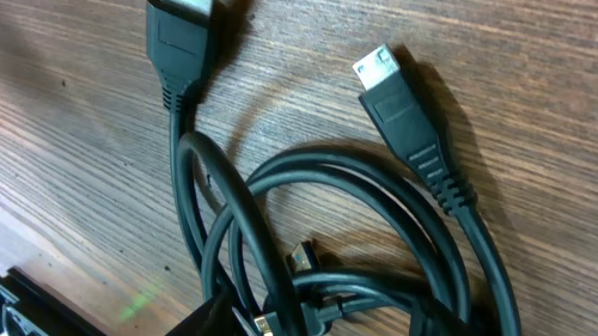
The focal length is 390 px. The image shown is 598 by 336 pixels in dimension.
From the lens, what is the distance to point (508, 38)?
0.080 meters

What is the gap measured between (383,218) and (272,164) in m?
0.041

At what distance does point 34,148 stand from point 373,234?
222mm

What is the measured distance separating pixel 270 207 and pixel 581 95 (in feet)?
0.345

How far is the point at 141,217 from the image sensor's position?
21.2 cm

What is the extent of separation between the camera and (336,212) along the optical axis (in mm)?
132

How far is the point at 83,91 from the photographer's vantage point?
0.605 ft

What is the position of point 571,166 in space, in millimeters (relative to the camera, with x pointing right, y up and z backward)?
(63, 0, -85)

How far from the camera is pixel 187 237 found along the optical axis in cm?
16.8

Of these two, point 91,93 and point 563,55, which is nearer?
point 563,55

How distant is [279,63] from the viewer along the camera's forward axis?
0.117 m

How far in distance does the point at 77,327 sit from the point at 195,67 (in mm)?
354

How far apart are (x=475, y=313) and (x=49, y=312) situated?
407 mm

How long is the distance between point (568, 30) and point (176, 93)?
0.112m

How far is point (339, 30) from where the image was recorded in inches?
3.99

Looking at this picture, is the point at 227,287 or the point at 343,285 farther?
the point at 227,287

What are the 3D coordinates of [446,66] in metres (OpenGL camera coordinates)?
(0.035, 0.024, -0.090)

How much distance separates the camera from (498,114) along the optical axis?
0.089m

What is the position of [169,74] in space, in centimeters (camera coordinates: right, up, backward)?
(-4.2, 3.0, -12.8)

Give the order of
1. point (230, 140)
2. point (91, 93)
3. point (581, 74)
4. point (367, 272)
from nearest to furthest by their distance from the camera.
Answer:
point (581, 74)
point (367, 272)
point (230, 140)
point (91, 93)

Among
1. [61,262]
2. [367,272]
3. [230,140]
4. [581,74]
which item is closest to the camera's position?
[581,74]

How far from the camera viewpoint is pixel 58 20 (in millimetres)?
169
